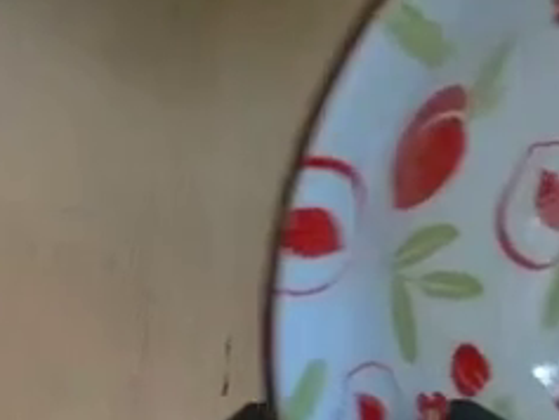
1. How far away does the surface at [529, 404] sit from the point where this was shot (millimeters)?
Around 118 mm.
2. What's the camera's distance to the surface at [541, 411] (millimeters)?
Around 118 mm.
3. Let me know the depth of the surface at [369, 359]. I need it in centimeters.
Around 10.0 cm.
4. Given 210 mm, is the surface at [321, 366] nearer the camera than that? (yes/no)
Yes.
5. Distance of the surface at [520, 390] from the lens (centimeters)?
Around 11.8 cm.
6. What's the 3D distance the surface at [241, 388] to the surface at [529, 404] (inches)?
Around 2.0 in.
